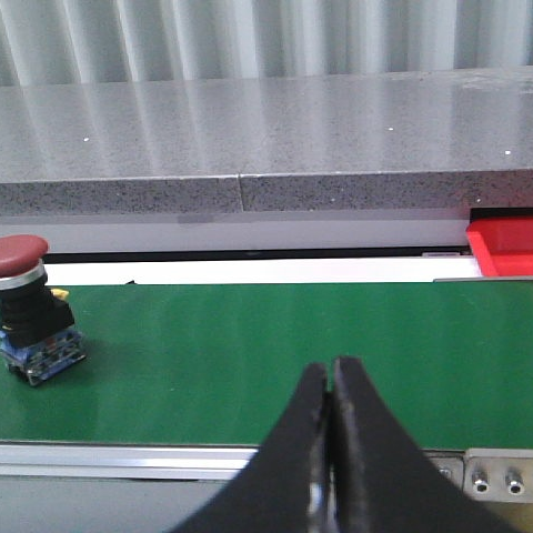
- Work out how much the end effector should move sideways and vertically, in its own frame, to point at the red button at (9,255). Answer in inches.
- You'd move 6.4 inches to the left and 1.0 inches down.
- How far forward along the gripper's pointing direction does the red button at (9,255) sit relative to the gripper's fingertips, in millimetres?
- Roughly 162 millimetres ahead of the tips.
